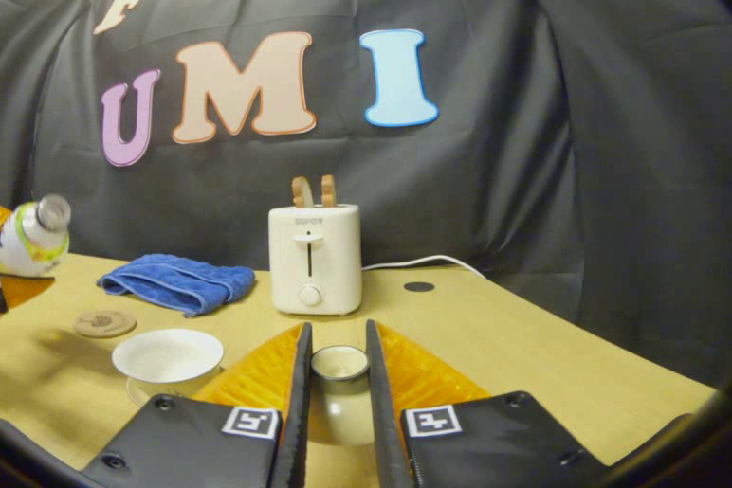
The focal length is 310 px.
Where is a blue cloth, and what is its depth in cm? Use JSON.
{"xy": [174, 282], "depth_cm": 42.9}
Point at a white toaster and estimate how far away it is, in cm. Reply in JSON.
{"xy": [314, 232], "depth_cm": 40.6}
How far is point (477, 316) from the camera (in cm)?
36.3
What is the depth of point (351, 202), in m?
0.685
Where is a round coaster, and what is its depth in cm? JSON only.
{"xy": [102, 322], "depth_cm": 29.0}
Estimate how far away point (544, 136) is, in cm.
55.7
